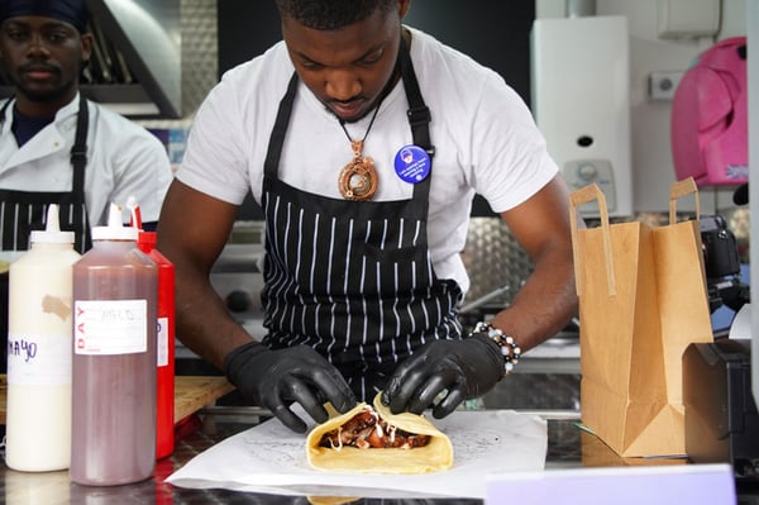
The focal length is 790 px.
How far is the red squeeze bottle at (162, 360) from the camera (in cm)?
110.5
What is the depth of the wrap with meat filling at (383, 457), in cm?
113.6
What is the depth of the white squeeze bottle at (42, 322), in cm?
103.9
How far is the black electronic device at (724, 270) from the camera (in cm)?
137.0
